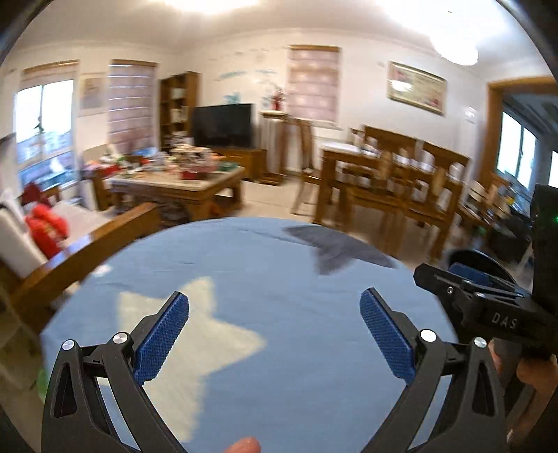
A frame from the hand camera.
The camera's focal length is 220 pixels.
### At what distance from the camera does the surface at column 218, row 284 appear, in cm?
30.2cm

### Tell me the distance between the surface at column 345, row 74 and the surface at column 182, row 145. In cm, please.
262.5cm

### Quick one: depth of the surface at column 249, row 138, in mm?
3114mm

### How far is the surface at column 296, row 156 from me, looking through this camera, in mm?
3336mm

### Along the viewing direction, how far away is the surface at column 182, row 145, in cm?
217.3cm

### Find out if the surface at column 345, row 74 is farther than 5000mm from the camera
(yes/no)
No

